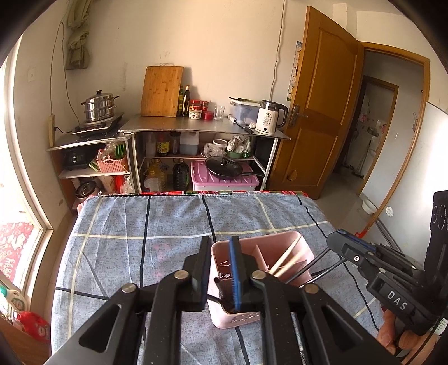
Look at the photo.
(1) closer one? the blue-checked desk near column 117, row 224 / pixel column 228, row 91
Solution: The blue-checked desk near column 117, row 224 is the nearer one.
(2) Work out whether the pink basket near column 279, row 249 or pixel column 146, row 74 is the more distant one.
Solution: Pixel column 146, row 74 is more distant.
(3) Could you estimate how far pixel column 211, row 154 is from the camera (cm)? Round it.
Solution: Looks like 143 cm.
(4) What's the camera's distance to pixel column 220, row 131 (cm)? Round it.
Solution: 106 cm or so.
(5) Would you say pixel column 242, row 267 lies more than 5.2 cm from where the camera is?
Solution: yes
